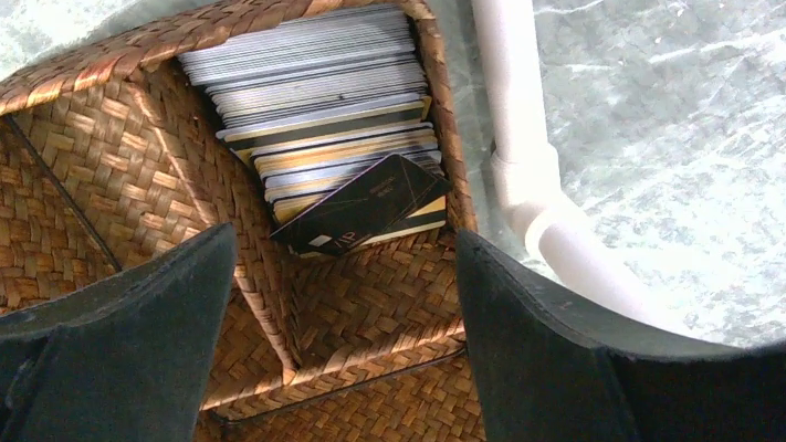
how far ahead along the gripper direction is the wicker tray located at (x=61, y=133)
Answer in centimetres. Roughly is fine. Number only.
8
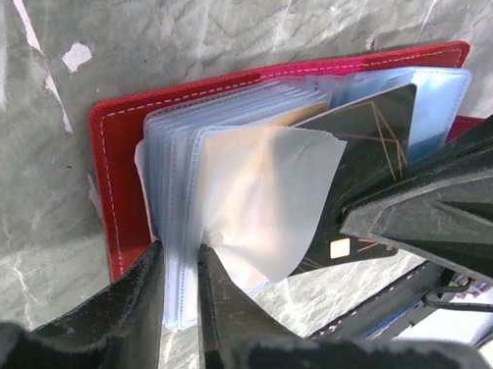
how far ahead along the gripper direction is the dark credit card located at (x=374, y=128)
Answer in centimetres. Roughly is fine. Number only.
3
